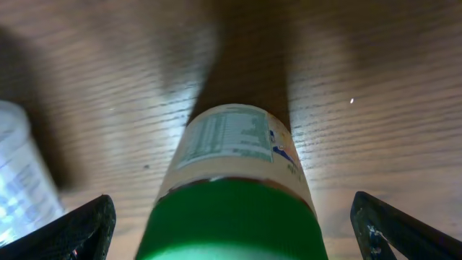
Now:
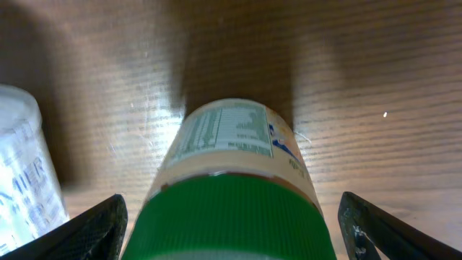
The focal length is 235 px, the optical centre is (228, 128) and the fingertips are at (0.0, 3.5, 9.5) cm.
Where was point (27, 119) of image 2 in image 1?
[15, 130]
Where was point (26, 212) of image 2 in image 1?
[21, 212]
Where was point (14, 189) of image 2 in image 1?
[8, 192]
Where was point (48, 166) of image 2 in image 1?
[41, 169]
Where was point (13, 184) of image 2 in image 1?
[7, 188]
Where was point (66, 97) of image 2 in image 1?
[51, 105]
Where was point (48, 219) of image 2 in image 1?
[44, 218]
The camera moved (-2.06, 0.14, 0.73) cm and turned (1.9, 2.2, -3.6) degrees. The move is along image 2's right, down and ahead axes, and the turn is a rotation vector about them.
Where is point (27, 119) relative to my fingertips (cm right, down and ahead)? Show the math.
Match in image 1: (15, 130)
Lens distortion: small
With the camera's turn undone = (15, 130) rotated by (-1.9, -2.2, 3.6) degrees = (-2, 124)
Parallax in x = -2 - 27 = -29 px
Pixels from centre = -2 - 228 = -230 px
Depth = (focal length * move right - pixels from centre * move ahead) / parallax = (235 * (-2.06) - (-230) * 0.73) / (-29) = (-484.1 - (-167.9)) / (-29) = -316.2 / (-29) = 10.9 cm
Right of the camera = (x - centre x) * depth / focal length = (27 - 228) * 10.9 / 235 = -9.3 cm
Down from the camera = (y - centre y) * depth / focal length = (119 - 128) * 10.9 / 235 = -0.4 cm
Offset = (right, down, depth) - fingertips = (-9.3, -0.4, 10.9) - (0.0, 3.5, 9.5) = (-9.3, -3.9, 1.4) cm
Is that point where the fingertips would close? no
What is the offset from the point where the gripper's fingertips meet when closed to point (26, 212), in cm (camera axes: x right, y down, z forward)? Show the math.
Match in image 1: (21, 212)
Lens distortion: small
With the camera's turn undone = (21, 212) rotated by (-1.9, -2.2, 3.6) degrees = (-4, 210)
Parallax in x = -4 - 26 = -30 px
Pixels from centre = -4 - 228 = -232 px
Depth = (focal length * move right - pixels from centre * move ahead) / parallax = (235 * (-2.06) - (-232) * 0.73) / (-30) = (-484.1 - (-169.36)) / (-30) = -314.74 / (-30) = 10.5 cm
Right of the camera ≈ -9.2 cm
Down from the camera ≈ 3.8 cm
Offset = (right, down, depth) - fingertips = (-9.2, 3.8, 10.5) - (0.0, 3.5, 9.5) = (-9.2, 0.3, 1.0) cm
Is that point where the fingertips would close? no
